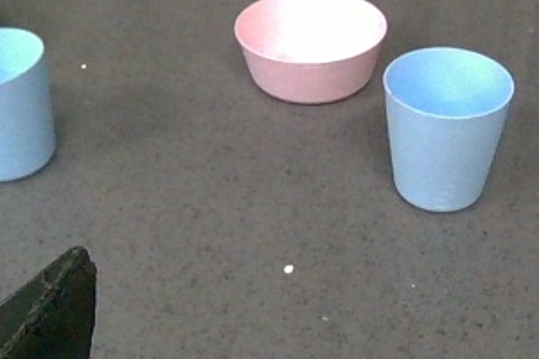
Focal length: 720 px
Q1. Based on the image, is the cup more than 3.6 cm across?
a. Yes b. No
A1. a

Q2. Which way should someone move the cup so it appears centred left-to-right in the photo, with the camera unchanged?
a. left b. right
A2. a

